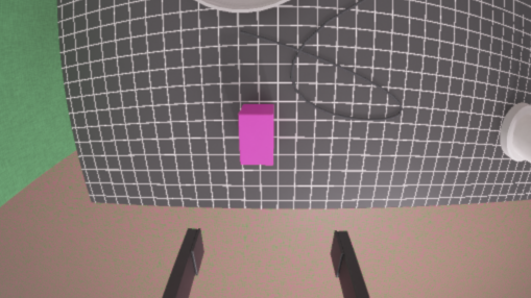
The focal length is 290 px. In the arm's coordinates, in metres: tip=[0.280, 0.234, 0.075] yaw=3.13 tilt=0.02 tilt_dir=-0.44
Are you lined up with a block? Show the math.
Block: at (256, 133)
Spot straight below the gripper: (272, 133)
Offset right in the picture ≈ -0.017 m
Offset up in the picture ≈ 0.000 m
Picture right, in the arm's axes = (cos(yaw), sin(yaw)) = (cos(3.13), sin(3.13)) = (-1.000, 0.012)
Picture up, in the arm's axes = (-sin(yaw), cos(yaw)) = (-0.012, -1.000)
Move = offset right * picture right + offset up * picture up = -0.017 * (-1.000, 0.012) + 0.000 * (-0.012, -1.000) = (0.017, 0.000) m
Target = tip + move = (0.280, 0.234) + (0.017, 0.000) = (0.297, 0.234) m
Distance to move = sqrt(0.017^2 + 0.000^2) = 0.017 m
Lined up (within 0.02 m)? 0.017 < 0.02, so yes
